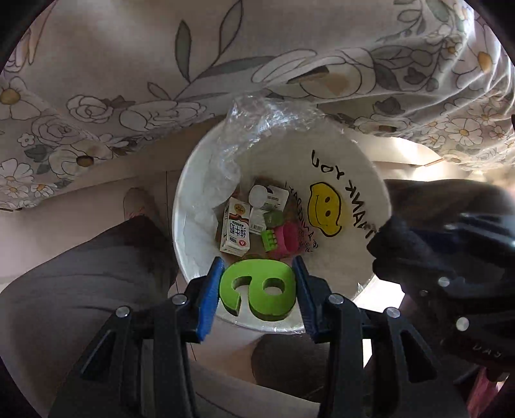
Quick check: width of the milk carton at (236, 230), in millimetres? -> 53 millimetres
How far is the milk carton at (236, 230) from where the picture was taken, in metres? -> 0.366 metres
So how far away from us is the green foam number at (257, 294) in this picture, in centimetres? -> 9.7 centimetres
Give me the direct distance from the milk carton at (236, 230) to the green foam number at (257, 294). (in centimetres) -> 27.3 centimetres
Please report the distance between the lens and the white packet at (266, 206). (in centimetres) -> 40.4 centimetres
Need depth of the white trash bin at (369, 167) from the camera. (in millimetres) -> 205 millimetres
